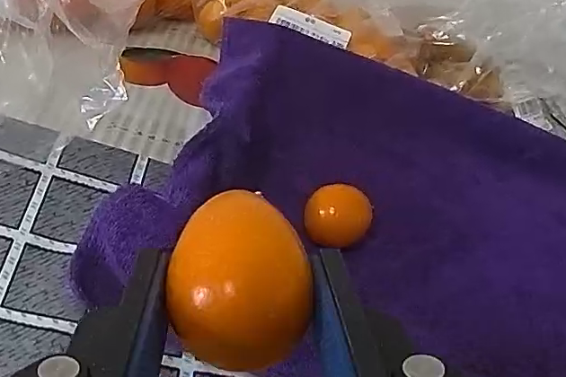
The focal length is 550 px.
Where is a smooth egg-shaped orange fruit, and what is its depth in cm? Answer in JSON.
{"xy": [239, 276], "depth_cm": 10.1}
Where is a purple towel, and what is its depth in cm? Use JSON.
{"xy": [499, 223], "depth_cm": 30.5}
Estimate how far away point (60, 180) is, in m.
0.26
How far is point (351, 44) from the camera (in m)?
0.37
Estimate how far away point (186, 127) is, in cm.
32.0
